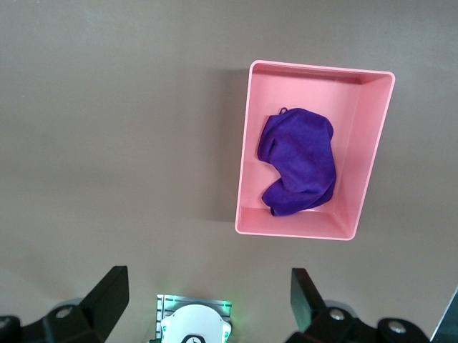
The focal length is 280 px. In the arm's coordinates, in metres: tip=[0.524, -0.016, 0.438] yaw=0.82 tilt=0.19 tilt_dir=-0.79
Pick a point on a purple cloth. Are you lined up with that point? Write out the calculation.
Purple cloth: at (300, 161)
Going straight down, the gripper lands at: (224, 136)
Gap right in the image ≈ 0.156 m
Gap up in the image ≈ -0.049 m
Image right, in the arm's axes = (cos(yaw), sin(yaw)) = (cos(0.82), sin(0.82)) = (0.682, 0.731)
Image up, in the arm's axes = (-sin(yaw), cos(yaw)) = (-0.731, 0.682)
Move = gap right × image right + gap up × image up = 0.156 × (0.682, 0.731) + (-0.049) × (-0.731, 0.682) = (0.142, 0.081) m
New position = tip + move = (0.524, -0.016) + (0.142, 0.081) = (0.666, 0.065) m
Length of the move = √(0.142² + 0.081²) = 0.163 m
Lined up (within 0.02 m)? 0.163 ≥ 0.02, so no
